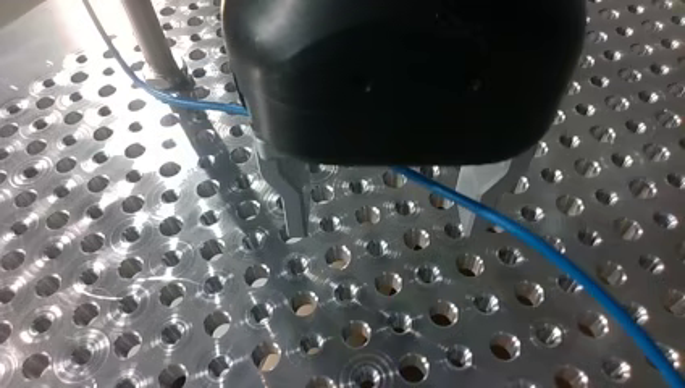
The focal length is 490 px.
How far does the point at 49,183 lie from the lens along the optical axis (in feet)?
0.618

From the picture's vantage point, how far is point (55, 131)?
8.07 inches

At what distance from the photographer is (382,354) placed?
0.143 meters

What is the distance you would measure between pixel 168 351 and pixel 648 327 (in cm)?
14.1

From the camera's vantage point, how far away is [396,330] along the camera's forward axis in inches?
6.00

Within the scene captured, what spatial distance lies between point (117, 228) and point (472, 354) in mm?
127

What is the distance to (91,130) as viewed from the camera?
20.4cm

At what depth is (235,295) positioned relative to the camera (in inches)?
6.16

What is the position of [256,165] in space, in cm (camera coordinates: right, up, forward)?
(-3.5, 1.7, 18.8)

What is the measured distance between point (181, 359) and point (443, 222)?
94 mm

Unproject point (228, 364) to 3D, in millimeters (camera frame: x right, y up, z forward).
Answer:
(-35, -46, 145)

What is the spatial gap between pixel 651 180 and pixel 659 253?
0.030m

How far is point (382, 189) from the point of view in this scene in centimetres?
17.7

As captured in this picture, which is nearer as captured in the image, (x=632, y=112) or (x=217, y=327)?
(x=217, y=327)

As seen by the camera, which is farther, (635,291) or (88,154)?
(88,154)

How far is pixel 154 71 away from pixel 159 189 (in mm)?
61

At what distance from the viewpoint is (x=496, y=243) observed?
162mm

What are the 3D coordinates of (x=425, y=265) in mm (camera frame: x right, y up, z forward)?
(25, -18, 159)

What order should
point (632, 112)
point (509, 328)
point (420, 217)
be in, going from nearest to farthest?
point (509, 328) < point (420, 217) < point (632, 112)

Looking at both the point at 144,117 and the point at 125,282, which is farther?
the point at 144,117

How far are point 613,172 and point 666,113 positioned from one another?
41mm

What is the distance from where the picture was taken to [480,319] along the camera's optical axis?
14.7cm

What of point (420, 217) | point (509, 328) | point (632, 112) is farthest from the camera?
point (632, 112)
